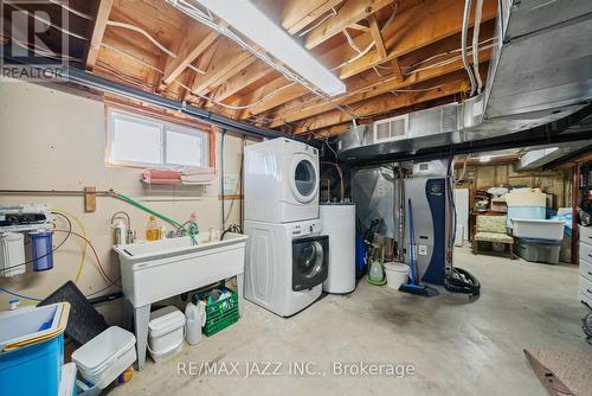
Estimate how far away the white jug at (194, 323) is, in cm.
197.6
